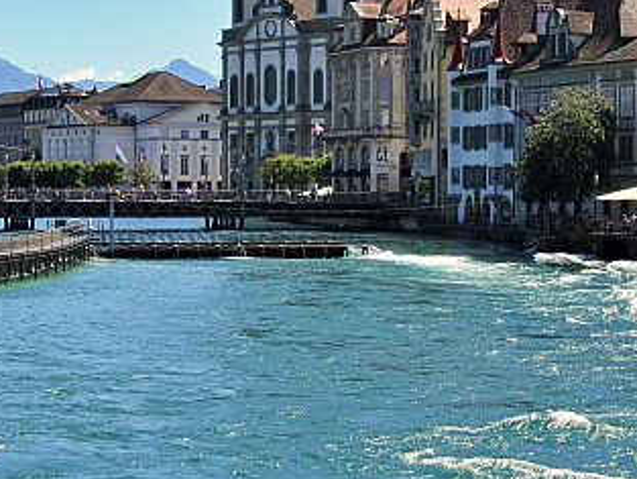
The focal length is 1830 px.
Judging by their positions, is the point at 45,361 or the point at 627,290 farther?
the point at 627,290

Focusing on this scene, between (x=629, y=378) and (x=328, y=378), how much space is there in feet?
21.3

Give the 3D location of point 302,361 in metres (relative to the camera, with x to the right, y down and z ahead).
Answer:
(-0.39, 2.90, 43.47)

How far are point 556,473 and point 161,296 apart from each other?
38169 mm

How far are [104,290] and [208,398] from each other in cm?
3215

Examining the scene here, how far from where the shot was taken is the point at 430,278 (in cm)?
7170

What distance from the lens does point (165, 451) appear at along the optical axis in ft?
102

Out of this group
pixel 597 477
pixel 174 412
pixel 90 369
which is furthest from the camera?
pixel 90 369

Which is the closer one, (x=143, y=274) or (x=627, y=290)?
(x=627, y=290)

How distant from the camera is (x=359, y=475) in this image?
28.8 metres

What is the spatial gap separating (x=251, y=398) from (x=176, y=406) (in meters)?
1.77

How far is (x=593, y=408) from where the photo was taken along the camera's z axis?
3509cm

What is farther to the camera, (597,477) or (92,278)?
(92,278)

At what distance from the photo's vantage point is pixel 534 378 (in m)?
39.4

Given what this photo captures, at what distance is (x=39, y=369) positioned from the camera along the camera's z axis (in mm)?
42283

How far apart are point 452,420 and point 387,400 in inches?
114

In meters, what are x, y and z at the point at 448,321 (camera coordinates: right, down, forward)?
(3.78, 2.36, 53.26)

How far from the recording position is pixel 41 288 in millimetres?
69570

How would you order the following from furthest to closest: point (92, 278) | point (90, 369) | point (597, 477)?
point (92, 278), point (90, 369), point (597, 477)

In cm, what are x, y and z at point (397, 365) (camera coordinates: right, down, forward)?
(182, 290, 4215)

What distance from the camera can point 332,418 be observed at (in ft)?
113

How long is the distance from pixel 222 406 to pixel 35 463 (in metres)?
6.80

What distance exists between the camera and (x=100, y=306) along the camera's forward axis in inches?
2405
